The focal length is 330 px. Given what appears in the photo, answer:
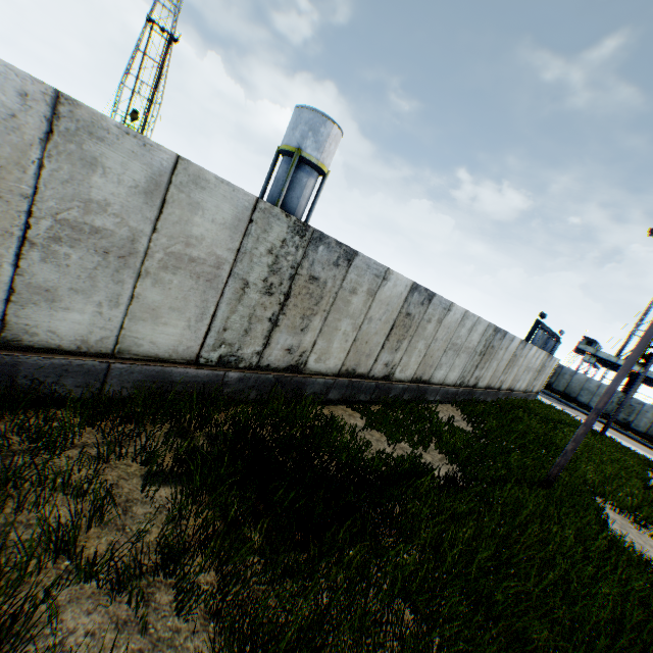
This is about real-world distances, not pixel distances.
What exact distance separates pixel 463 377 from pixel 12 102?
47.1 ft

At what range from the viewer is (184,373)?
18.0 feet

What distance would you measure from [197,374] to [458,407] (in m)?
11.9

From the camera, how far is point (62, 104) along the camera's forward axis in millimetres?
3352

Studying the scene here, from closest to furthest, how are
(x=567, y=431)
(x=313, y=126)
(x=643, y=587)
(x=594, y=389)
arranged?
(x=643, y=587) → (x=567, y=431) → (x=313, y=126) → (x=594, y=389)

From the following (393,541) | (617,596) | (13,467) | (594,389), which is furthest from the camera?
(594,389)

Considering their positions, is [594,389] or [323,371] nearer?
[323,371]

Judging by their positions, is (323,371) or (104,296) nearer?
(104,296)

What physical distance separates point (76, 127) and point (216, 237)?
6.28 feet

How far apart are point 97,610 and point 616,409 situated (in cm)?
2798

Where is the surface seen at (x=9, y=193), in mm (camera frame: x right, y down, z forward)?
(-3286, -1381, 3387)

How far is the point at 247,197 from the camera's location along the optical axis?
492 centimetres

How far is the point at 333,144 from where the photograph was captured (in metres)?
24.9

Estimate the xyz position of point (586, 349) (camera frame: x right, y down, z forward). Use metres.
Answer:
(34.20, 3.02, 43.00)

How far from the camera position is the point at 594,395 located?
1383 inches

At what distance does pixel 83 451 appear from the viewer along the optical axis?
3.75 m

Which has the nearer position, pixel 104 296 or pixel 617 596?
pixel 104 296

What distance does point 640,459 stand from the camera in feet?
65.3

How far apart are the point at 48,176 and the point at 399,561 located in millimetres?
6186

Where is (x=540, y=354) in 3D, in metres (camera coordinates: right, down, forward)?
(13.13, 1.72, 20.06)

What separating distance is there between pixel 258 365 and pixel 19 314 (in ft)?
11.8

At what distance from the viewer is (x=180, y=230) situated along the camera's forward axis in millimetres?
4535

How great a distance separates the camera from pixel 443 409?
12758 millimetres
